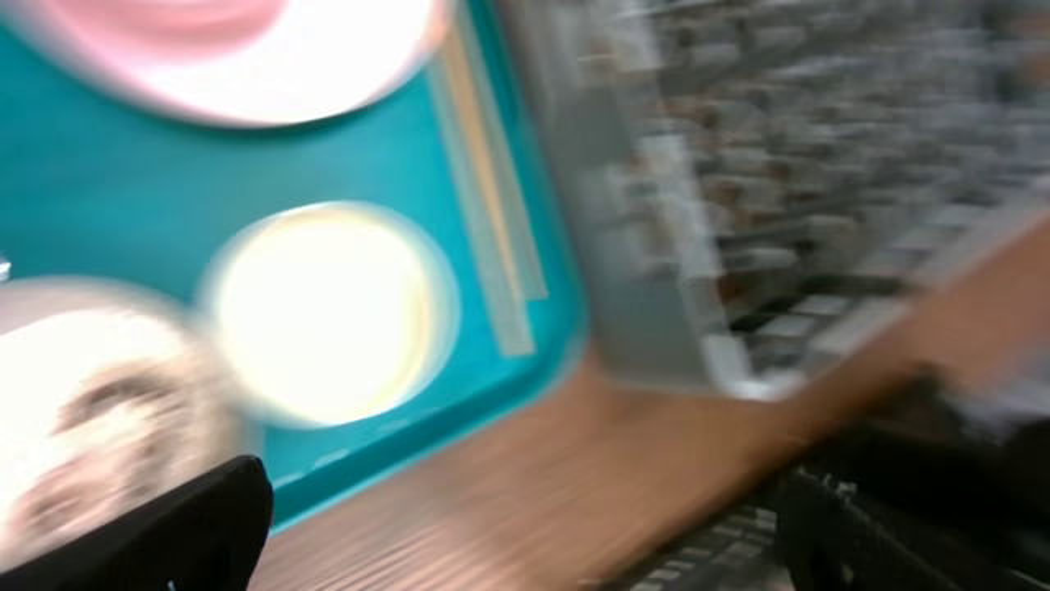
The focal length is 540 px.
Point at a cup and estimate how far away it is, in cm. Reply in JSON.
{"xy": [328, 312], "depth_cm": 26.2}
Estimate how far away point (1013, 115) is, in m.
0.478
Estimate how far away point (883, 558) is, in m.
0.069
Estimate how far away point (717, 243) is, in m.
0.358
